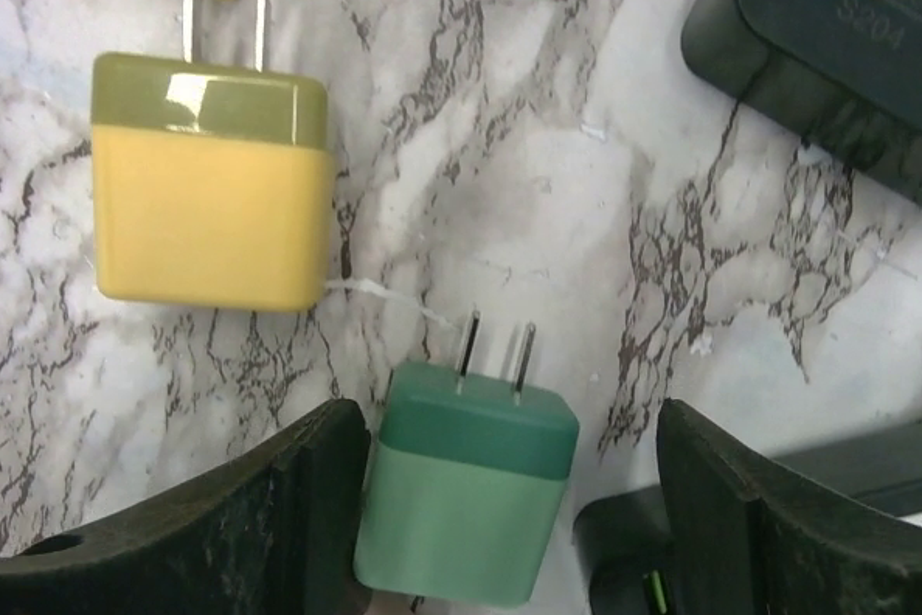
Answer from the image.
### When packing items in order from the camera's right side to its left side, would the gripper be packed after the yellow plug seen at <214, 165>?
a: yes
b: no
b

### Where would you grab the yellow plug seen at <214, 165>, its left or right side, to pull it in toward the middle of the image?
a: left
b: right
b

